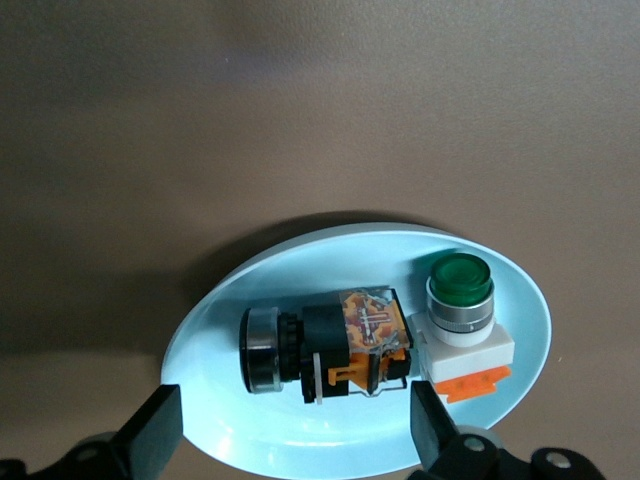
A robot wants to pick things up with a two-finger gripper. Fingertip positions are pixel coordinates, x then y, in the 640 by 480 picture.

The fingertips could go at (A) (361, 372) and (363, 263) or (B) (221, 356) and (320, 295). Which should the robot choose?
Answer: A

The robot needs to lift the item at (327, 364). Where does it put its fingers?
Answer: [[221, 326], [418, 303]]

